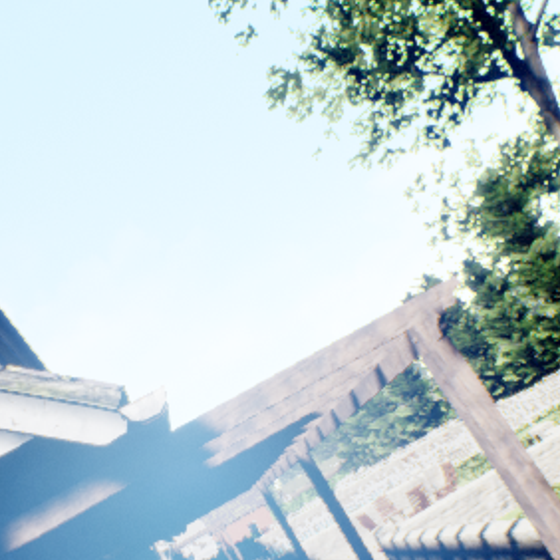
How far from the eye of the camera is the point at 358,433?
75660mm

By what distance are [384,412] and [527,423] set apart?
39.4 meters

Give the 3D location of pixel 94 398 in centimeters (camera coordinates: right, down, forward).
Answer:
(-101, 64, 331)

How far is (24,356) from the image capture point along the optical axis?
10.3m

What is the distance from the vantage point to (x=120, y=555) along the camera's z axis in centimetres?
976

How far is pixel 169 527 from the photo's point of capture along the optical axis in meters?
10.1

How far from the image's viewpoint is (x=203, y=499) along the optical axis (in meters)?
8.14

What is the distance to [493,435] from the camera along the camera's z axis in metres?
3.96

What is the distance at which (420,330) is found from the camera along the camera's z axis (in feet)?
13.7

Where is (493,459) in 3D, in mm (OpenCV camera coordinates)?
(1309, 1127, 3995)

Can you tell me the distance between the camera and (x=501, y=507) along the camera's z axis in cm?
1347

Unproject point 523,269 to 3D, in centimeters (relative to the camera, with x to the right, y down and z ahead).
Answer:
(1447, -21, 4190)

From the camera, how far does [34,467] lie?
3.89 m
